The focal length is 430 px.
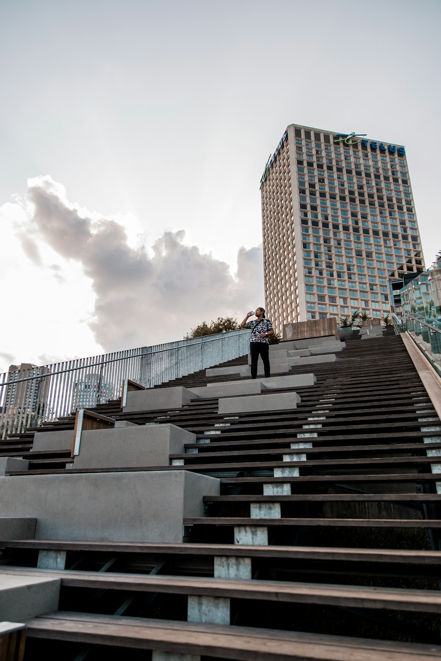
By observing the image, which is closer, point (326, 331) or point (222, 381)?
point (222, 381)

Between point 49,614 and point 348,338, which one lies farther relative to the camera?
point 348,338

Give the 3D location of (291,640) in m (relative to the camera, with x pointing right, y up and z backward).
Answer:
(0.32, -1.38, -1.90)

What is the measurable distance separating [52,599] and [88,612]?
0.22 metres

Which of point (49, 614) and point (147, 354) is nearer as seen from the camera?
point (49, 614)

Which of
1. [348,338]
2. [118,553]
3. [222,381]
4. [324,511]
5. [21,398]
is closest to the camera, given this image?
[118,553]

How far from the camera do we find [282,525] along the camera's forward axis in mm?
2955

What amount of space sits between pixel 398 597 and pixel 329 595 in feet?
1.05

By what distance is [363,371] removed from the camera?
882cm

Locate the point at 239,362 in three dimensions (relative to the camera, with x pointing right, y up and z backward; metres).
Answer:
(0.73, -1.23, -16.28)

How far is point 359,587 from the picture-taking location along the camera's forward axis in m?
2.27

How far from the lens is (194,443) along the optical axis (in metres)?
5.21

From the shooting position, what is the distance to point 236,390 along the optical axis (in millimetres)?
8352

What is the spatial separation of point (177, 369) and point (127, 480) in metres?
10.5

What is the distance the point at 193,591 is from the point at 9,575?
1.26m

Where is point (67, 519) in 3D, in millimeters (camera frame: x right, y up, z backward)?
(-1285, -1588, -3588)

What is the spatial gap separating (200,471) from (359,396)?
10.6 feet

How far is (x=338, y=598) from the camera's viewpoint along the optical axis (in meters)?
2.07

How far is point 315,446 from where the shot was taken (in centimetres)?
464

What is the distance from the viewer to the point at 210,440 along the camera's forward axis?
5371 mm

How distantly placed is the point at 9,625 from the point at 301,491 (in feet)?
8.38

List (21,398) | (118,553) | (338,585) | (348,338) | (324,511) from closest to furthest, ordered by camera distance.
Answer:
(338,585) → (118,553) → (324,511) → (21,398) → (348,338)

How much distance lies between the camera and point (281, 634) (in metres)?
1.99
